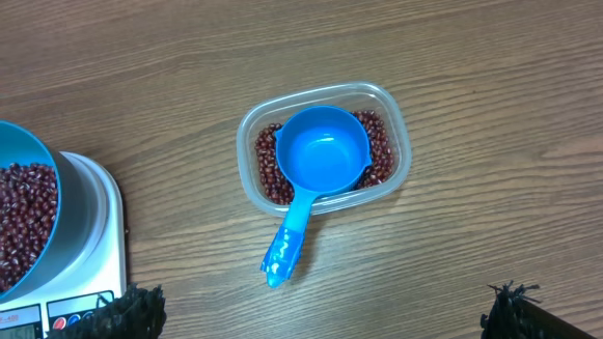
### Which is closer, the small blue scoop near [324, 157] or the display near [17, 337], to the gripper fingertips?
small blue scoop

